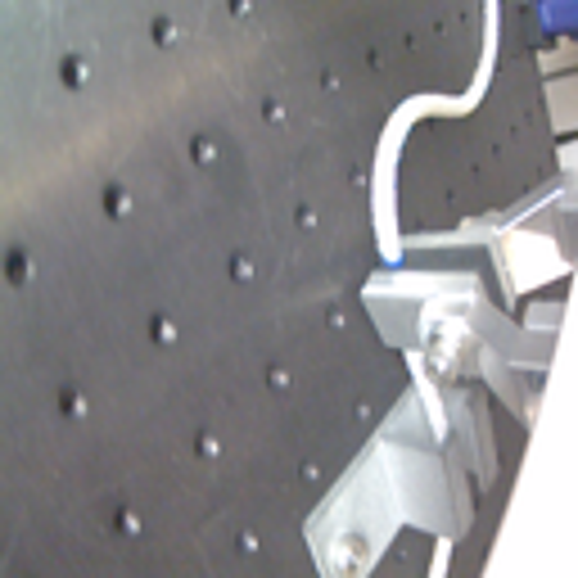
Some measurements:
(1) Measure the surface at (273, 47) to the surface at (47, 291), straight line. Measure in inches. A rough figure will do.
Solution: 3 inches
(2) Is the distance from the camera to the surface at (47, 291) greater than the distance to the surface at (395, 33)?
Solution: no
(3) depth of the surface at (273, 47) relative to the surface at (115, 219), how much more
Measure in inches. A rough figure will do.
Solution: 1 inch
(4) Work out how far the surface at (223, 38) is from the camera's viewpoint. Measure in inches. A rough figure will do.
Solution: 5 inches
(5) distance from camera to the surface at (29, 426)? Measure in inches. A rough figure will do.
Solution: 3 inches
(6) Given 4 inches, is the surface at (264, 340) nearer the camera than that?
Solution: no
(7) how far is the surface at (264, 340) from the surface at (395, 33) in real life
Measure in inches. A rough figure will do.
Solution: 4 inches
